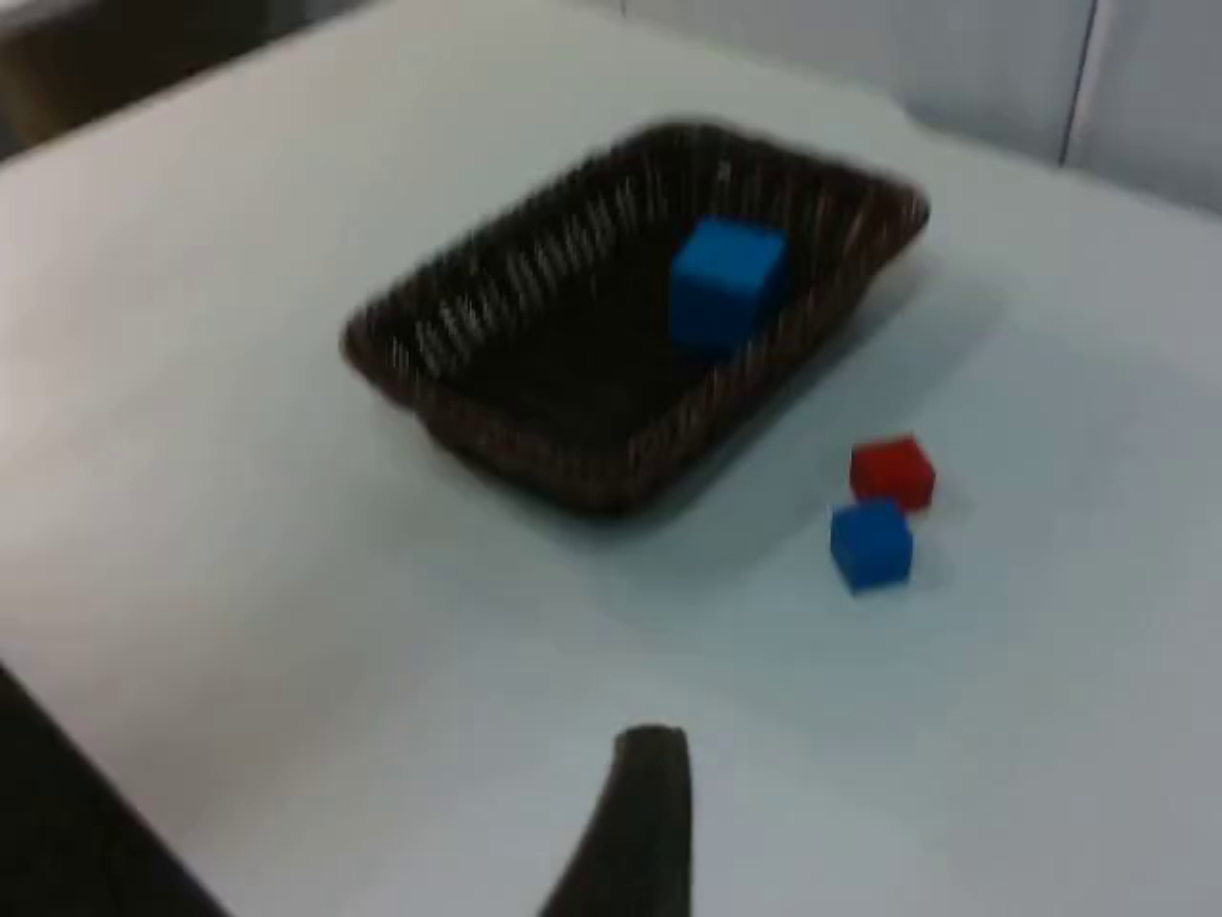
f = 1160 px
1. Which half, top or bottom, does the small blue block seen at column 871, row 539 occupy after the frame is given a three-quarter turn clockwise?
Top.
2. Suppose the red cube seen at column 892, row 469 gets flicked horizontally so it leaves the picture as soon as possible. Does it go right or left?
Right.
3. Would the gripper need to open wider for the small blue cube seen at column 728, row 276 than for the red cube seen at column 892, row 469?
Yes.
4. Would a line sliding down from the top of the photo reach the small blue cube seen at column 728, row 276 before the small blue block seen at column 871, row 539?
Yes.
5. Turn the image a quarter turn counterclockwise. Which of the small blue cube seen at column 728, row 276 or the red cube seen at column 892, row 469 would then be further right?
The red cube.
